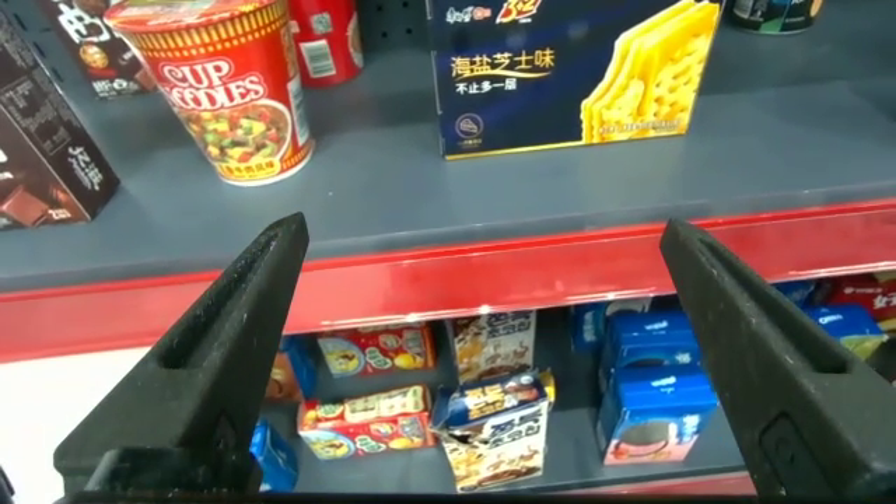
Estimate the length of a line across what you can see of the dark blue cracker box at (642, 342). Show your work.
True span ~ 6.3 cm
Edges: (634, 314), (649, 366)
Span in pixels = sqrt((649 - 634)**2 + (366 - 314)**2) = 54 px
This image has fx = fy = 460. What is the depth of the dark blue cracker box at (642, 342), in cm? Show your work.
Distance from the camera = focal length * true span / span in pixels = 460 * 6.3 / 54 = 53.7 cm
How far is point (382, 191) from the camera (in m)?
0.286
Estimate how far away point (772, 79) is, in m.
0.354
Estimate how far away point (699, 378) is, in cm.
48.8
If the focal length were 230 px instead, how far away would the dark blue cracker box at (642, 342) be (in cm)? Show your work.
Distance from the camera = focal length * true span / span in pixels = 230 * 6.3 / 54 = 26.8 cm
